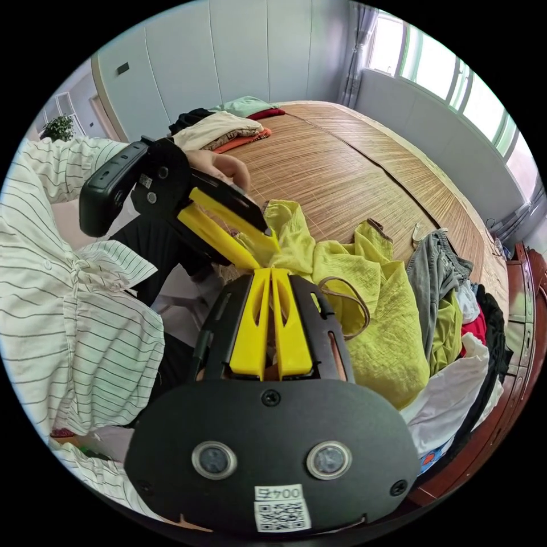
Operator: how far is it the point at column 282, row 181 to the point at column 320, row 158
Use centimetres. Roughly is fine.
Robot: 24 centimetres
Operator: dist the point at column 190, row 281 to the point at column 201, row 286 in centimetres? Roughly is fine.
Robot: 9 centimetres
Operator: Distance of the point at column 320, row 158 from camera < 100 centimetres? Answer yes or no.
Robot: yes
Operator: How far away does the point at column 282, row 181 sit from the point where this was shot in centimetres? Roughly is fine.
Robot: 47 centimetres
Operator: Tell which is farther away: the point at column 382, row 382 or the point at column 385, row 299.
Robot: the point at column 385, row 299
